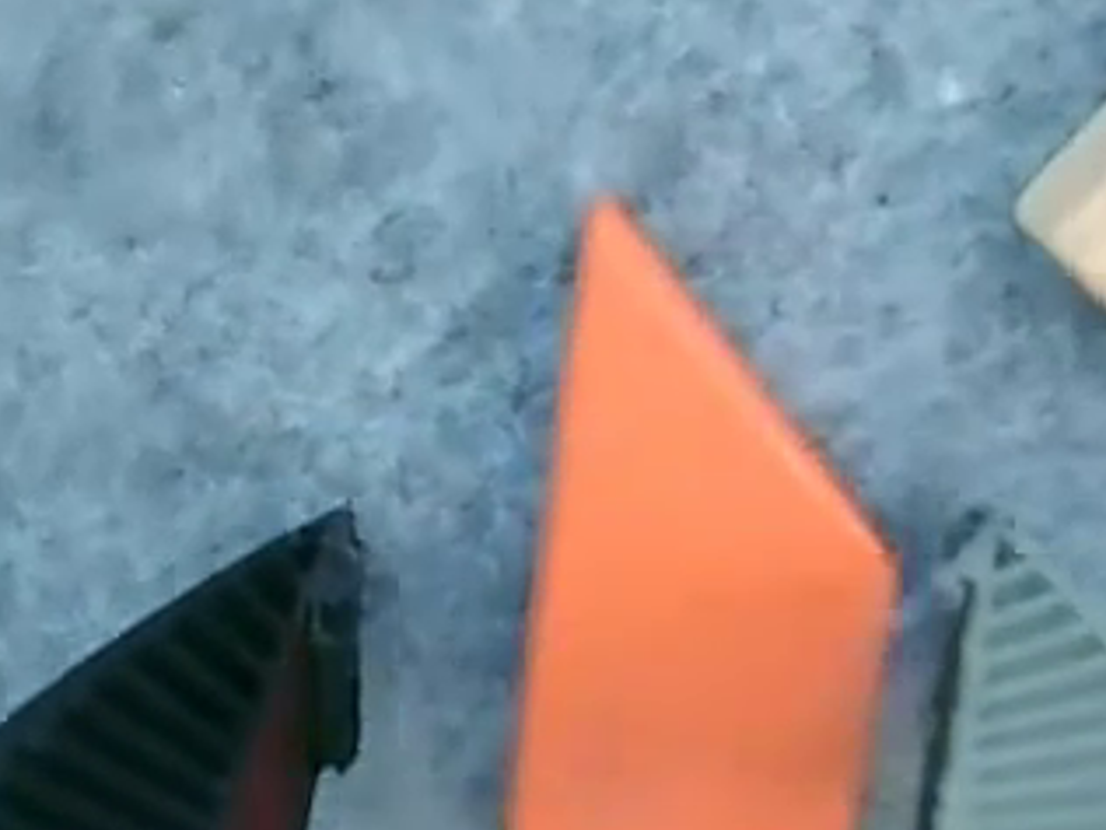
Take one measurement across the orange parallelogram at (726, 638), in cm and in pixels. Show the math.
Actual span ~ 2.4 cm
Edges: (534, 612), (884, 660)
Span in the image = sqrt((884 - 534)**2 + (660 - 612)**2) = 353 px
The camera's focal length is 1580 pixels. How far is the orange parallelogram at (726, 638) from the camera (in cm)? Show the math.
Depth = focal length * actual span / span in the image = 1580 * 2.4 / 353 = 10.7 cm
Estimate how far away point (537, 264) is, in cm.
10.9
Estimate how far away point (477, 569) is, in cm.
11.8
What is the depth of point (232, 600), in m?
0.11
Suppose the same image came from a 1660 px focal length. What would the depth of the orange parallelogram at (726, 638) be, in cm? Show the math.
Depth = focal length * actual span / span in the image = 1660 * 2.4 / 353 = 11.3 cm
